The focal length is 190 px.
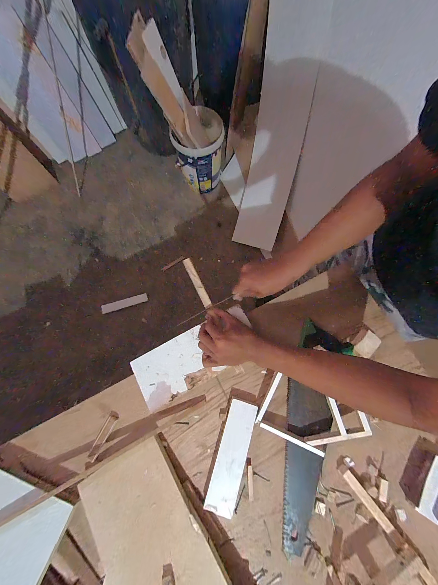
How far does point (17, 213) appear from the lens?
130.9cm

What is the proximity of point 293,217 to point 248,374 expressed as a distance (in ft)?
3.369

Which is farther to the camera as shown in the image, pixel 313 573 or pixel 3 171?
pixel 3 171

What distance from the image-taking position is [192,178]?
1237mm

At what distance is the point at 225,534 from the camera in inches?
14.29

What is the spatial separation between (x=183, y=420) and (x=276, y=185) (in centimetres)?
134.4

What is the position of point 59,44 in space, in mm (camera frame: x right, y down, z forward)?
(-871, -1354, 1019)

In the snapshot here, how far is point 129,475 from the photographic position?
372 millimetres

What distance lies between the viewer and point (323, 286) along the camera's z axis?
463 millimetres

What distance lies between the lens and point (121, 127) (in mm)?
1398

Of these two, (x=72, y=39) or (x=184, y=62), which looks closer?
(x=184, y=62)

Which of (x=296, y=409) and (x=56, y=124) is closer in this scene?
(x=296, y=409)

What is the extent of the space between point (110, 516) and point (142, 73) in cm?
149.1

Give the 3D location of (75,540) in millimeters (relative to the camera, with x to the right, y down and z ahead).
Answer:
(-278, 481, 362)

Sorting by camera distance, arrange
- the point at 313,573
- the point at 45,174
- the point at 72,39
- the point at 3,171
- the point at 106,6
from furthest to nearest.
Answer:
1. the point at 45,174
2. the point at 3,171
3. the point at 72,39
4. the point at 106,6
5. the point at 313,573

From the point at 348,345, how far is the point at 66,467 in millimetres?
659

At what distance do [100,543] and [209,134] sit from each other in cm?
157.7

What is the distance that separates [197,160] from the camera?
1.111 meters

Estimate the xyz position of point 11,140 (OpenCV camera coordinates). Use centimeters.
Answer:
(-132.8, -97.4, 119.2)

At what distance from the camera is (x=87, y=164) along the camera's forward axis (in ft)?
4.584

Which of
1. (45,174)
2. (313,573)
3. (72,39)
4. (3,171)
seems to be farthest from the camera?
(45,174)

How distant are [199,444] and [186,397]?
0.098 m

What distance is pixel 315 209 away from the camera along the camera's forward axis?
3.544 ft
